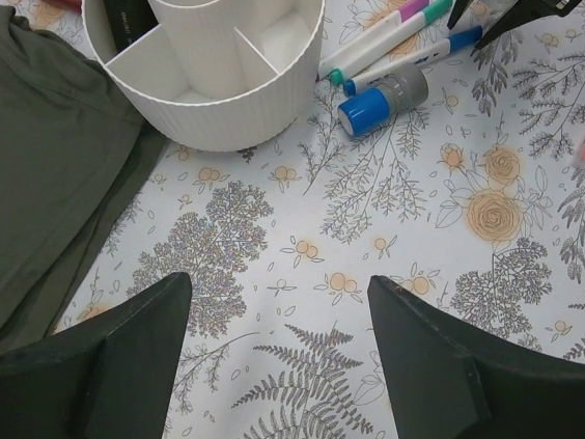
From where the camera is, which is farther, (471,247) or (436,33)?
(436,33)

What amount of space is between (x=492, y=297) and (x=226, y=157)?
22.6 cm

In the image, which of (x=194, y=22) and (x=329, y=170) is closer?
(x=194, y=22)

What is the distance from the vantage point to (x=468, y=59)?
0.340m

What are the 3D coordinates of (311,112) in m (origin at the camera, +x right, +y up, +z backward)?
(0.015, 0.086, -0.331)

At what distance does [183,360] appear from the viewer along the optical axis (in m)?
0.289

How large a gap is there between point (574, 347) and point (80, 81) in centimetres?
41.9

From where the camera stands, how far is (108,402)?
81 millimetres

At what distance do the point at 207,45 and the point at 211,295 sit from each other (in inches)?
6.68

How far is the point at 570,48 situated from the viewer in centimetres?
34.1

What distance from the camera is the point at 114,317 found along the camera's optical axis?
0.324 feet

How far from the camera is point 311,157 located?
32.3 cm

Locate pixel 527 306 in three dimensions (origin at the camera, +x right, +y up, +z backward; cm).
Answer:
(17.0, -6.3, -29.4)

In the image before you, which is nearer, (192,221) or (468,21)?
(192,221)

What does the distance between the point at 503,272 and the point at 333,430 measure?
167 millimetres

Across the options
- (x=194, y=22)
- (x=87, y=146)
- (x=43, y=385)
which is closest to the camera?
(x=43, y=385)

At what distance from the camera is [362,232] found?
0.308m

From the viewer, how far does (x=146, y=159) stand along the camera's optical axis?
31.9 cm

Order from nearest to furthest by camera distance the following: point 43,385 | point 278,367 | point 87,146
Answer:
1. point 43,385
2. point 278,367
3. point 87,146

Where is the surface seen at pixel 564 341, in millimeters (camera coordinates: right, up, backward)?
(193, -87, -288)

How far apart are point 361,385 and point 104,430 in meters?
0.234

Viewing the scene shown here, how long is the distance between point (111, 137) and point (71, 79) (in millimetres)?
60

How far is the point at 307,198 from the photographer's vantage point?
0.315 m
